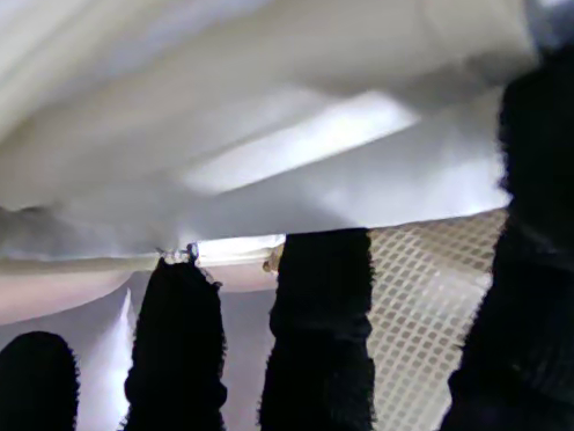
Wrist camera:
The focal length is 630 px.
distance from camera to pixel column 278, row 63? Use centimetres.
~7.4 centimetres
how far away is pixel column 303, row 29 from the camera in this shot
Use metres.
~0.071 metres
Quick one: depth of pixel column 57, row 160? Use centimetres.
~8.6 centimetres
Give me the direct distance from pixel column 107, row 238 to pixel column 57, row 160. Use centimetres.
~3.6 centimetres
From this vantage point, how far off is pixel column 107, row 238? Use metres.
~0.120 metres
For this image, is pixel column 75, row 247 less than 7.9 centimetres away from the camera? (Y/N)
N
